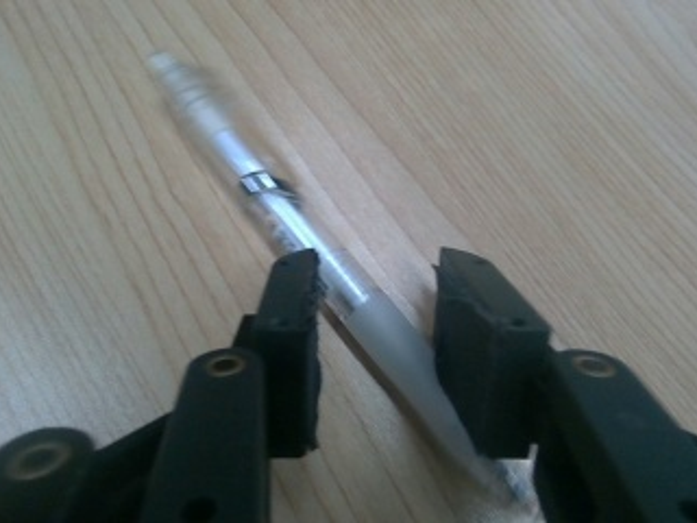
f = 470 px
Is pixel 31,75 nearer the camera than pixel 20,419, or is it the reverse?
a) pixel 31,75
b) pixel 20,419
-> b)
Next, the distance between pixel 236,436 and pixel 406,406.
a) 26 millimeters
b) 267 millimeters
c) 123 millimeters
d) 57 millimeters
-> d)
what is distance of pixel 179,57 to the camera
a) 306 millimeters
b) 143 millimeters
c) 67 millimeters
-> b)
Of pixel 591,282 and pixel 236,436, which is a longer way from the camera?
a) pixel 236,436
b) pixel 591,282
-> b)
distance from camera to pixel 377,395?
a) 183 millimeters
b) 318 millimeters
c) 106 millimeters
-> c)
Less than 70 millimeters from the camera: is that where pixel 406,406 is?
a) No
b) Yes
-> a)
